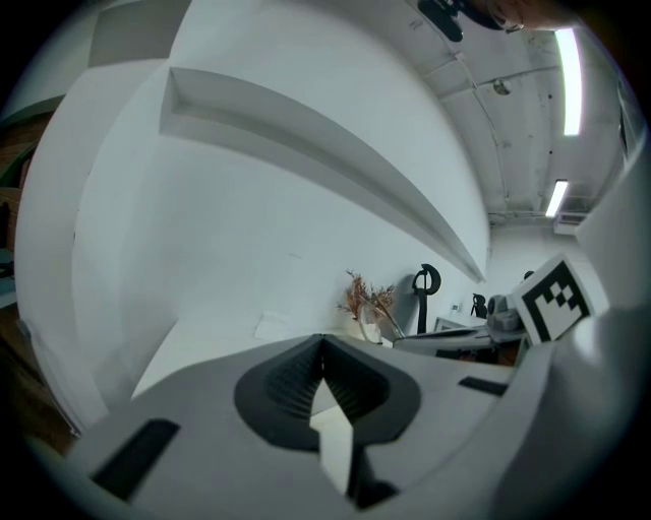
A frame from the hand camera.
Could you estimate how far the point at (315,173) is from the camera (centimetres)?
Around 53.7 cm
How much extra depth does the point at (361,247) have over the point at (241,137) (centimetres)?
Around 28.5 cm
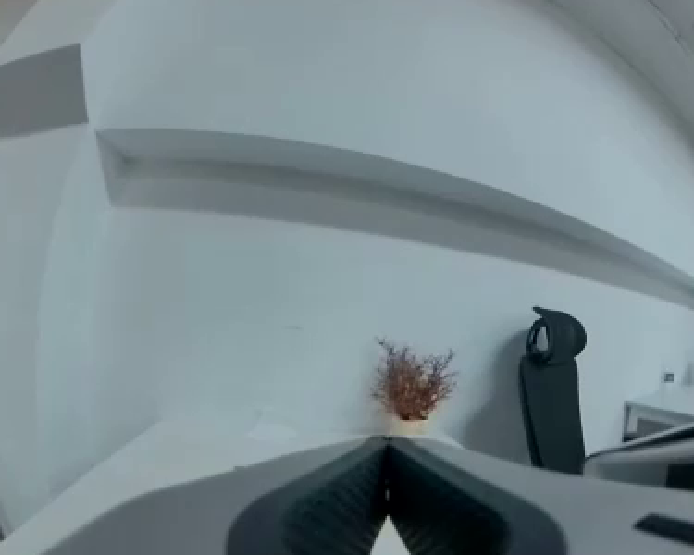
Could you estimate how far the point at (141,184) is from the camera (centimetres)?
Around 71.9 cm
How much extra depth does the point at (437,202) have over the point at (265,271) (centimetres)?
Around 11.3 cm
